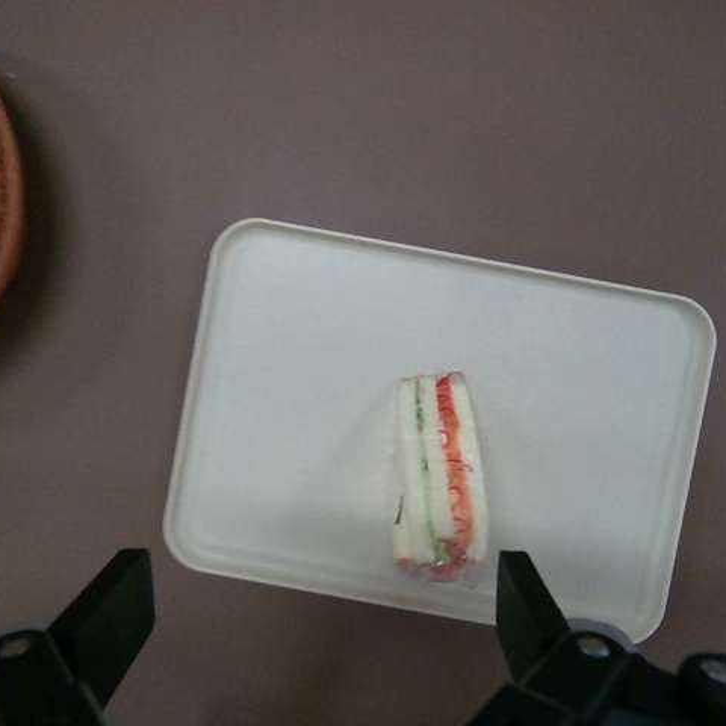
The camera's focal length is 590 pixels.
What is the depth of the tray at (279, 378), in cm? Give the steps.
Real span ≈ 38.2 cm
Edges: (187, 387), (687, 479)
Apparent span = √((687 − 187)² + (479 − 387)²) = 508 px
Distance from the camera = focal length × real span / apparent span = 590 × 38.2 / 508 = 44.4 cm
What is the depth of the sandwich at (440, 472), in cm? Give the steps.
Real span ≈ 14.4 cm
Edges: (440, 375), (440, 581)
Apparent span = 581 − 375 = 206 px
Distance from the camera = focal length × real span / apparent span = 590 × 14.4 / 206 = 41.2 cm
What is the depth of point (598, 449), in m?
0.44
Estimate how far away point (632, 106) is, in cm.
44.0
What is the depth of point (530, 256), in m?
0.44
